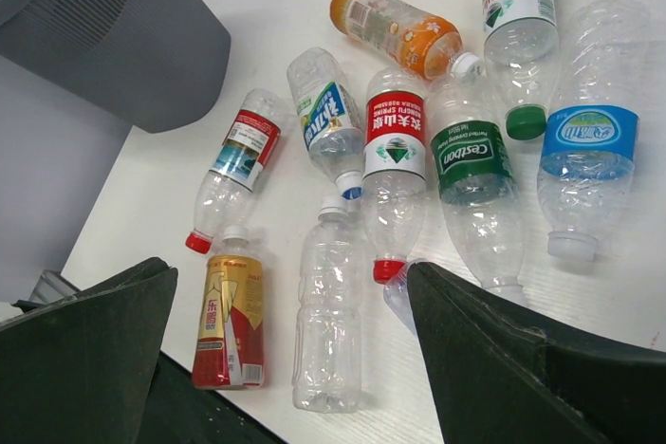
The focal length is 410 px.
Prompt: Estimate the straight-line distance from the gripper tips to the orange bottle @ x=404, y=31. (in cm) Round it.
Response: 38

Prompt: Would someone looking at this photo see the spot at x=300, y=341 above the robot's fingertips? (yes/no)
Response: no

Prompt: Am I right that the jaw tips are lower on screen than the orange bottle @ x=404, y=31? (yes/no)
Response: yes

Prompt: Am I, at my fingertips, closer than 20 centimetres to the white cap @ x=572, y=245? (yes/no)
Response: no

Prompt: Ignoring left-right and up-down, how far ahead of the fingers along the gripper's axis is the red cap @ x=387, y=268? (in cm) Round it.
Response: 12

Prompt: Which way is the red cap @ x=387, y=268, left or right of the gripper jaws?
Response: right

